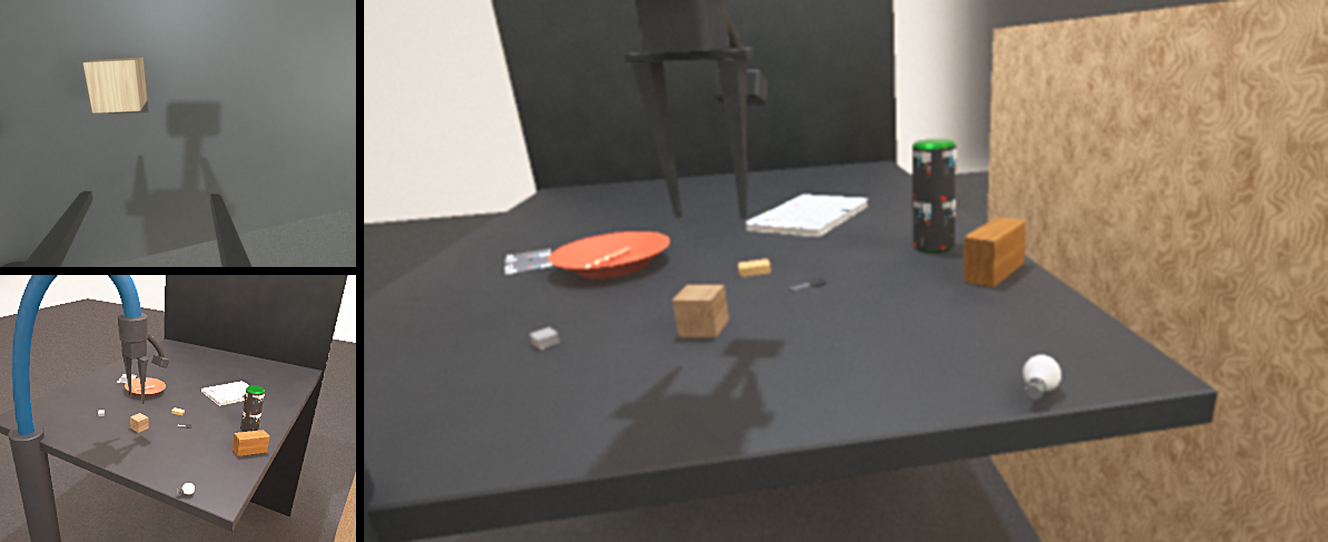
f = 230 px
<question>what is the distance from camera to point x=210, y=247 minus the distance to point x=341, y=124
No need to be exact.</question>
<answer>116 cm</answer>
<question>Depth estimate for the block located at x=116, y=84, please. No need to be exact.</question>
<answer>16 cm</answer>
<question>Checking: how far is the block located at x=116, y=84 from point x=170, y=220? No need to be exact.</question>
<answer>17 cm</answer>
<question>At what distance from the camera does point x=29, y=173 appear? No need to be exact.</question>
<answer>24 cm</answer>
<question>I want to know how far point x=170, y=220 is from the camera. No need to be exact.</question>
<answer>26 cm</answer>
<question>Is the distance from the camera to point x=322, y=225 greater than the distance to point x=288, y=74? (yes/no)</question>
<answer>yes</answer>
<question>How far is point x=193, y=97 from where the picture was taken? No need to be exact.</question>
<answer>20 cm</answer>
